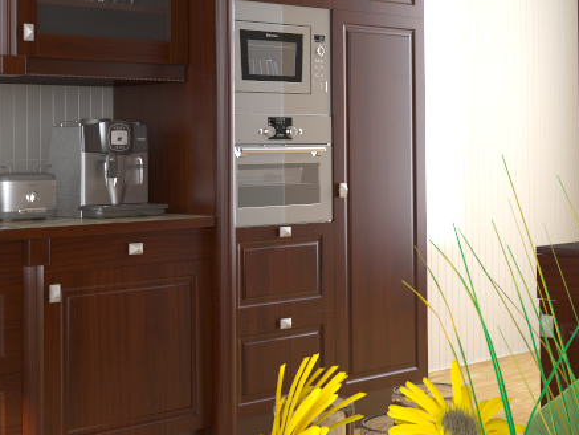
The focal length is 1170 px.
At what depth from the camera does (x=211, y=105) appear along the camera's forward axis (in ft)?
12.6

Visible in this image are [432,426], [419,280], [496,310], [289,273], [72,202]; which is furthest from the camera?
[496,310]

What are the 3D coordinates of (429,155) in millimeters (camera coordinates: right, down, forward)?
(653, -287, 5422)

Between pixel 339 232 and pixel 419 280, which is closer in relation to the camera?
pixel 339 232

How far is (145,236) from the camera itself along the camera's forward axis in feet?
12.0

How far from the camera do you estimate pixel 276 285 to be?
4.04 meters

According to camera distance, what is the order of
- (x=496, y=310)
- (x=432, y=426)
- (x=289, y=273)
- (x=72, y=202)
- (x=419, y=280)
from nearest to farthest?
(x=432, y=426)
(x=72, y=202)
(x=289, y=273)
(x=419, y=280)
(x=496, y=310)

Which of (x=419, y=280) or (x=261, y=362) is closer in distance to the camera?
(x=261, y=362)

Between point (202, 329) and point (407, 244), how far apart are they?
3.32 feet

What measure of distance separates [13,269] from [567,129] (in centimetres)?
364

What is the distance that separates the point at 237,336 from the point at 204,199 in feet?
1.54

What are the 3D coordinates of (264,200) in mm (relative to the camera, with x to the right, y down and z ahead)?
(-85, -58, 3999)

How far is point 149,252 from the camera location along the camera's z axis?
3.68m

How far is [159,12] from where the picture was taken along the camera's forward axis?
150 inches

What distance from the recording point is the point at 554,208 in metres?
6.10

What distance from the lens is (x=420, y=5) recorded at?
14.7ft

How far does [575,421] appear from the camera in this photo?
0.44 meters

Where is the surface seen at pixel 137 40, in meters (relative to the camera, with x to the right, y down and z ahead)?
(-0.49, -0.57, 3.75)

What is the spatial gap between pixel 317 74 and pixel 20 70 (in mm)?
1138

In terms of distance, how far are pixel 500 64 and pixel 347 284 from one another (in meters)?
1.96

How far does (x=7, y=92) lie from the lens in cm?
397

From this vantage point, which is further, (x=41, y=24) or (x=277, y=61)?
(x=277, y=61)

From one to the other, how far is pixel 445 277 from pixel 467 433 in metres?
5.16
